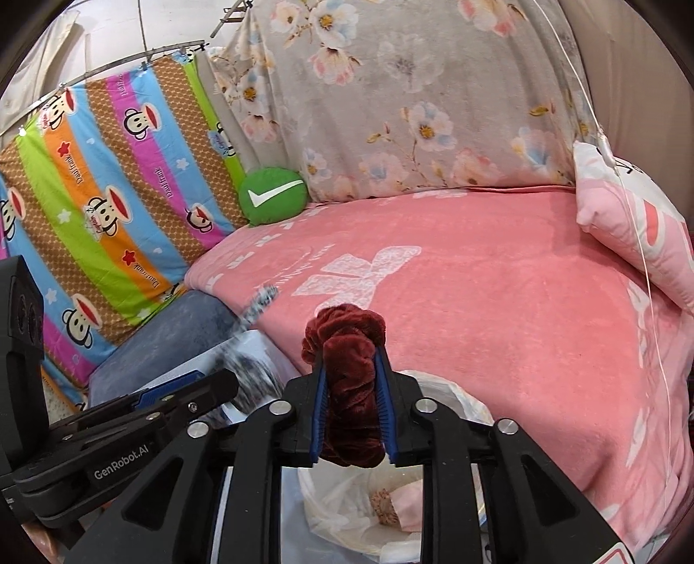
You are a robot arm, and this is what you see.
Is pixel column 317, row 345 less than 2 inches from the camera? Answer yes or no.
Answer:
No.
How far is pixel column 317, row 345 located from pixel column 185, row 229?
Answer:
Measured in 3D, the distance from pixel column 317, row 345 to pixel column 185, row 229 is 47.5 inches.
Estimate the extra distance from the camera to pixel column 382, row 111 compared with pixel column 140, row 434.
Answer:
The depth gap between pixel column 140, row 434 and the farther pixel column 382, row 111 is 26.9 inches.
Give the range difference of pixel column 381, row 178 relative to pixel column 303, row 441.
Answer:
Pixel column 381, row 178 is more remote from the camera than pixel column 303, row 441 by 35.4 inches.
